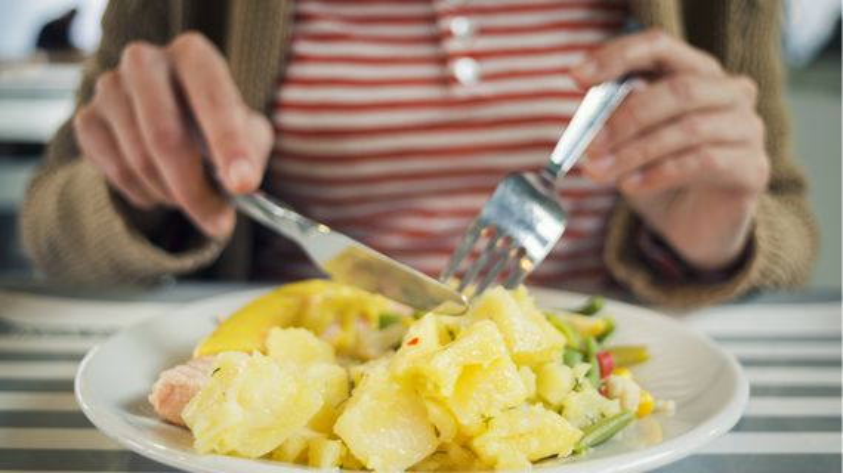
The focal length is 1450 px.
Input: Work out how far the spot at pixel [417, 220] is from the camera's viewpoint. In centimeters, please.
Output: around 82.8 centimeters
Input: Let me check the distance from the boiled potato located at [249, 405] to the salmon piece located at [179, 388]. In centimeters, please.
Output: around 4.8 centimeters
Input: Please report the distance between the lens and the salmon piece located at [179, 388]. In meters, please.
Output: around 0.504 meters
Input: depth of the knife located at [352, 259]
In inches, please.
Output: around 23.1 inches
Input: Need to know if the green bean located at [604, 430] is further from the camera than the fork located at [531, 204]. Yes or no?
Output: no
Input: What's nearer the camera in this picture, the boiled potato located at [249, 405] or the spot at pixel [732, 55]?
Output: the boiled potato located at [249, 405]
